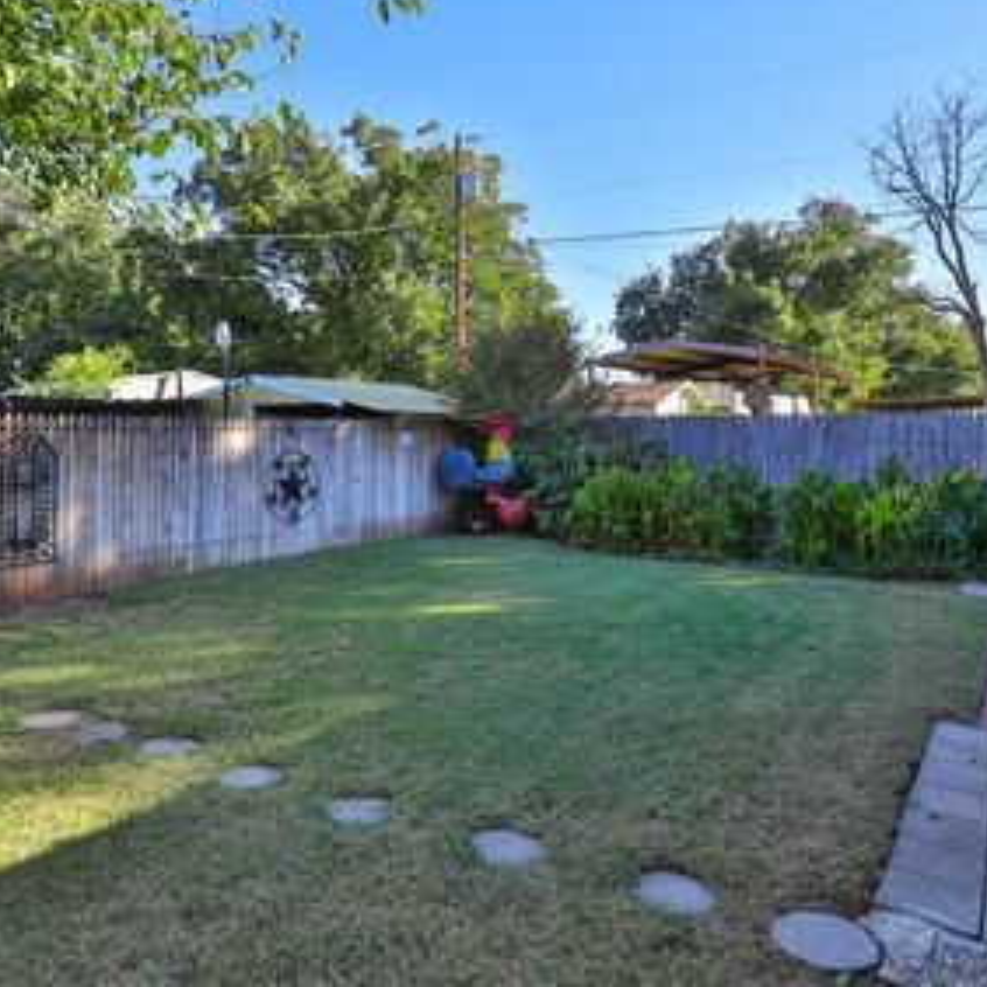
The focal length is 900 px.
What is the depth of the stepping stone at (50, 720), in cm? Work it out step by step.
Edges: (20, 720), (81, 719)
Actual span ≈ 27.3 cm
Span in pixels = √((81 - 20)² + (720 - 719)²) = 61 px
Depth = focal length × actual span / span in pixels = 900 × 27.3 / 61 = 402.8 cm
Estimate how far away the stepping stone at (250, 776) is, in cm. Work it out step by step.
Edges: (218, 779), (281, 776)
Actual span ≈ 23.0 cm
Span in pixels = √((281 - 218)² + (779 - 776)²) = 63 px
Depth = focal length × actual span / span in pixels = 900 × 23.0 / 63 = 328.6 cm
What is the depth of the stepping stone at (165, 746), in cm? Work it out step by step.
Edges: (139, 747), (199, 747)
Actual span ≈ 24.4 cm
Span in pixels = 199 - 139 = 60 px
Depth = focal length × actual span / span in pixels = 900 × 24.4 / 60 = 366.0 cm
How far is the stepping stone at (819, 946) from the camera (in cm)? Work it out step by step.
Edges: (770, 930), (880, 953)
Actual span ≈ 28.4 cm
Span in pixels = √((880 - 770)² + (953 - 930)²) = 112 px
Depth = focal length × actual span / span in pixels = 900 × 28.4 / 112 = 228.2 cm
